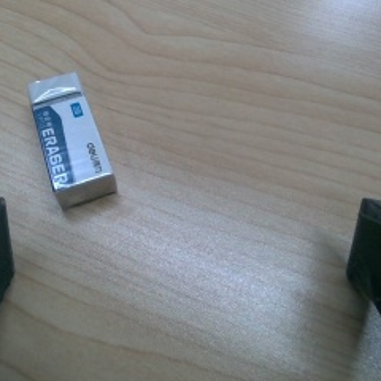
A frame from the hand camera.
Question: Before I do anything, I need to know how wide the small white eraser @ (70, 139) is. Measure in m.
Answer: 0.017 metres.

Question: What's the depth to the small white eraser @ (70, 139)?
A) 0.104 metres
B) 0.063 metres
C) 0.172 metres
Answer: A)

